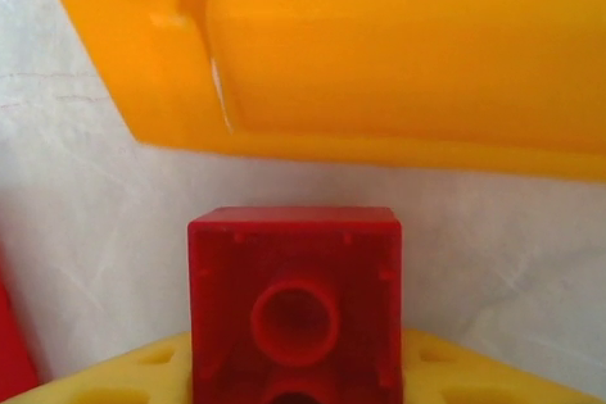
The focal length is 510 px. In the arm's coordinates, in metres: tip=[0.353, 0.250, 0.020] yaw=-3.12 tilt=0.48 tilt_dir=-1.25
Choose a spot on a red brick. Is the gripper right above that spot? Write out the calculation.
Red brick: pixel (294, 334)
Going straight down, the gripper lands at: (296, 358)
Gap right in the image ≈ 0.002 m
Gap up in the image ≈ 0.009 m
Image right, in the arm's axes = (cos(yaw), sin(yaw)) = (cos(-3.12), sin(-3.12)) = (-1.000, -0.022)
Image up, in the arm's axes = (-sin(yaw), cos(yaw)) = (0.022, -1.000)
Move = gap right × image right + gap up × image up = 0.002 × (-1.000, -0.022) + 0.009 × (0.022, -1.000) = (-0.002, -0.009) m
Goal = tip + move = (0.353, 0.250) + (-0.002, -0.009) = (0.351, 0.241) m
Length of the move = √((-0.002)² + (-0.009)²) = 0.009 m
Lined up (within 0.02 m)? 0.009 < 0.02, so yes
